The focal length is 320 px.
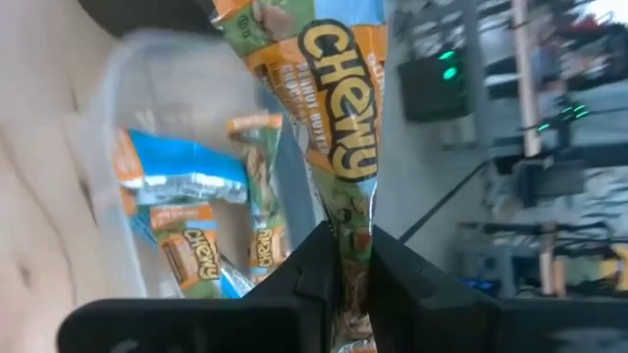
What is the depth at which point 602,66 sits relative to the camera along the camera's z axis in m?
2.33

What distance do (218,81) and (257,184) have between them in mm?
93

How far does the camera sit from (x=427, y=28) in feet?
8.48

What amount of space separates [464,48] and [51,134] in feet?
8.88

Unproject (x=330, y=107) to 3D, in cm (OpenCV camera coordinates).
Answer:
(0.4, -1.6, 7.2)

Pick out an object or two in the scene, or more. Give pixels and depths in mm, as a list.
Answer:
- granola bar (340,98): 71 mm

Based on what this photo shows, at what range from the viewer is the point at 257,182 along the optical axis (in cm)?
23.2

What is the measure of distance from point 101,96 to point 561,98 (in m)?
3.20

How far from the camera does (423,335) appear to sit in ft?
0.19

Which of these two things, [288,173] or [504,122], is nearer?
[288,173]

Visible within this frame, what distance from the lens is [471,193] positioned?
351.3cm

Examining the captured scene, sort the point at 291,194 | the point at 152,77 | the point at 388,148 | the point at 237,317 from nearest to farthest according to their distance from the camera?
1. the point at 237,317
2. the point at 152,77
3. the point at 291,194
4. the point at 388,148

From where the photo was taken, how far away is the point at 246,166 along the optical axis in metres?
0.23

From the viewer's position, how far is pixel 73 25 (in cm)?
18.3

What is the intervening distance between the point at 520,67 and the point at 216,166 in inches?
116.57

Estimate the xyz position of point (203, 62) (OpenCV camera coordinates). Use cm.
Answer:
(-8.5, -9.0, 24.6)

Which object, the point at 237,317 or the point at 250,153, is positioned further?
the point at 250,153

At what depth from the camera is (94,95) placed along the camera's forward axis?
0.622ft
